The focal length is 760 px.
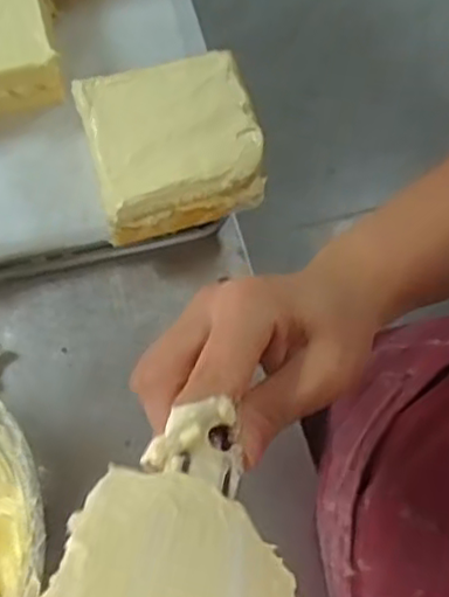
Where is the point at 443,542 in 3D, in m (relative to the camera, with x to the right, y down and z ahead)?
(0.107, 0.120, 0.396)

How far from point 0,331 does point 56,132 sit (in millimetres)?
163

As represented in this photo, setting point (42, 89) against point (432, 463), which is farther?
point (42, 89)

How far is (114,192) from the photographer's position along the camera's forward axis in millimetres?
531

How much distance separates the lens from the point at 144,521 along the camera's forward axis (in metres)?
0.213

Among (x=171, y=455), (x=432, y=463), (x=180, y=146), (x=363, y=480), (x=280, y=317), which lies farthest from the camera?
(x=180, y=146)

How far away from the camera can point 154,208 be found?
0.541m

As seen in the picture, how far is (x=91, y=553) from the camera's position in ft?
0.623

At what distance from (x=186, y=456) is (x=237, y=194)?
0.334m

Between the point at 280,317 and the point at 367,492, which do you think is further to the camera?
the point at 367,492

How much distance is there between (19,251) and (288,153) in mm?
1055

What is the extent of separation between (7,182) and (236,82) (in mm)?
198

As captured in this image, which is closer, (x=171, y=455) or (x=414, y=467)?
(x=171, y=455)

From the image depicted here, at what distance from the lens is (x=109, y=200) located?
53.4 cm

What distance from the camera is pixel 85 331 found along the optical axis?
59.5cm

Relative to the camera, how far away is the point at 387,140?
5.291 feet

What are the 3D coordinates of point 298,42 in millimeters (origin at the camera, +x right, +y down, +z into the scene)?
(155, -534, 1567)

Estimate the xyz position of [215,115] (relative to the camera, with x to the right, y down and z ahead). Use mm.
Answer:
(-6, -135, 552)

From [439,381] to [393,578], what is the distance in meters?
0.119

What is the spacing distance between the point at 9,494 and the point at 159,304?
0.183 m

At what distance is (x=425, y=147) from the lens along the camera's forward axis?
1655mm

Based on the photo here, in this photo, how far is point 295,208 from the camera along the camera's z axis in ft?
5.370

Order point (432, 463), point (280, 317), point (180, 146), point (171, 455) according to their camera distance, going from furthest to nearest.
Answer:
point (180, 146) → point (432, 463) → point (280, 317) → point (171, 455)
